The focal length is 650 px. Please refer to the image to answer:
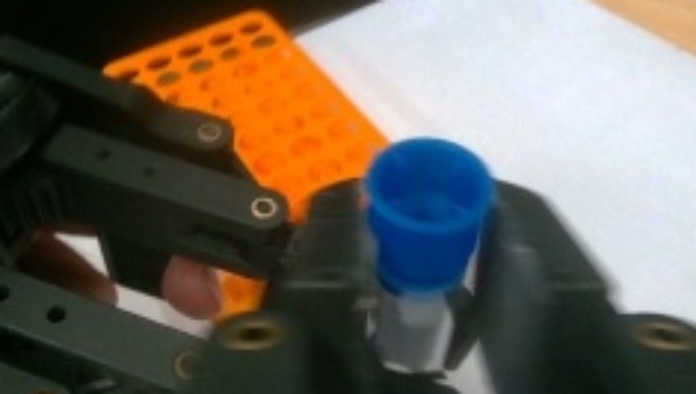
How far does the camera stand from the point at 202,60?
0.425 meters

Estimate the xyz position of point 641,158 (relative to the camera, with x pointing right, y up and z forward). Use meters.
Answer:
(0.176, 0.023, 0.383)

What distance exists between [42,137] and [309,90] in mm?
259

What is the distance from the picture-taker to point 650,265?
331 millimetres

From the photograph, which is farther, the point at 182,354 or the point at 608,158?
the point at 608,158

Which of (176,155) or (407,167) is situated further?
(176,155)

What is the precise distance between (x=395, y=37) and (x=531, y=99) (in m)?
0.127

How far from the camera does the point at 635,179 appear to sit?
37.3 cm

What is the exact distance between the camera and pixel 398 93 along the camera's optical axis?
17.94 inches

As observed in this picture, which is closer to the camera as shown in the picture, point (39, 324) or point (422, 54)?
point (39, 324)

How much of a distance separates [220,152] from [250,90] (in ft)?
0.873

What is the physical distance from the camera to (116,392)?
0.348ft

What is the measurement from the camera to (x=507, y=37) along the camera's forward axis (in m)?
0.487

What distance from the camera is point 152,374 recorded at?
0.106 metres

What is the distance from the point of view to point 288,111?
0.377 metres

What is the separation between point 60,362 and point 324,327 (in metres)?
0.061

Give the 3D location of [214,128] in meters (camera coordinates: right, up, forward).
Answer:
(-0.029, 0.015, 0.143)

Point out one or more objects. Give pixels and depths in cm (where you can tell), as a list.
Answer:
- orange rack [247,99]: 39.0 cm
- tube [419,303]
